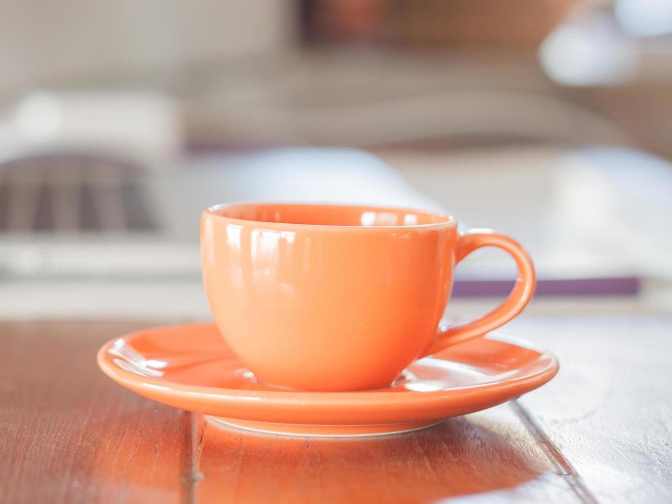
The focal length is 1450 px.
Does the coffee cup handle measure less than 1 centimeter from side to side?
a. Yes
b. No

b

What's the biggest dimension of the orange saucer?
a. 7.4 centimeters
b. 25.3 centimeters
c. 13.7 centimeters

c

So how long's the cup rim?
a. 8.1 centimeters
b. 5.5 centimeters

a

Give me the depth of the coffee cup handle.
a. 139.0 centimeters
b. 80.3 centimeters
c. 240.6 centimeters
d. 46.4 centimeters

d

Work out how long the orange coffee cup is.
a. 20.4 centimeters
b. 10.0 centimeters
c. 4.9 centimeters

b

